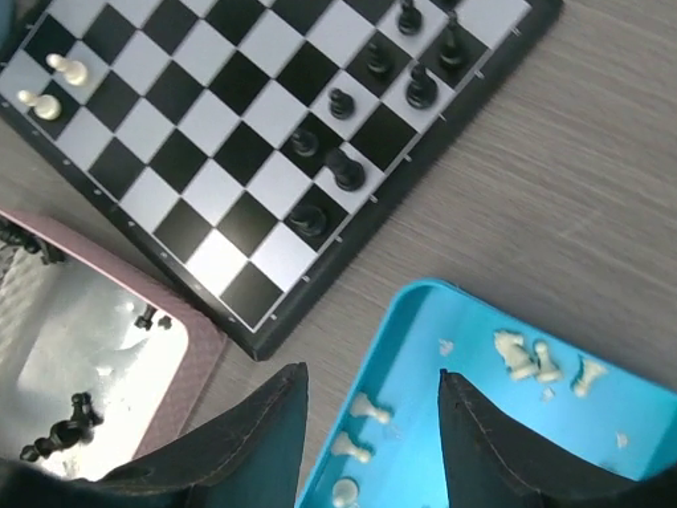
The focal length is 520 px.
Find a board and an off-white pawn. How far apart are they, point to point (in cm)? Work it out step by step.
Board: pixel (188, 108), depth ≈ 33.2 cm
Off-white pawn: pixel (48, 108), depth ≈ 34.3 cm
Difference in the image plane ≈ 9.9 cm
Depth difference = 34.3 − 33.2 = 1.1 cm
Straight-line distance = √(difference in the image plane² + depth difference²) = √(9.9² + 1.1²) = 10.0 cm
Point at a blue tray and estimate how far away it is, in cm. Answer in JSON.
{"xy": [663, 426], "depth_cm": 29.9}
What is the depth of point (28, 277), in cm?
36.6
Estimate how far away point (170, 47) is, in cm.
33.4
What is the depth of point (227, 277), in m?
0.328
